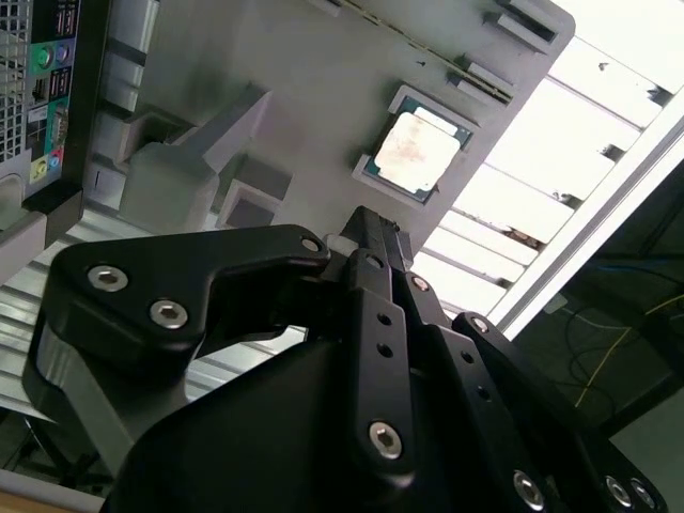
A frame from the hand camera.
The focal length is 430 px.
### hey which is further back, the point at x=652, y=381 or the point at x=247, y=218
The point at x=652, y=381

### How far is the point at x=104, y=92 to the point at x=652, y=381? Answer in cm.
185.9 cm

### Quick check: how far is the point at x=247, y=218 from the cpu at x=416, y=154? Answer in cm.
11.6 cm

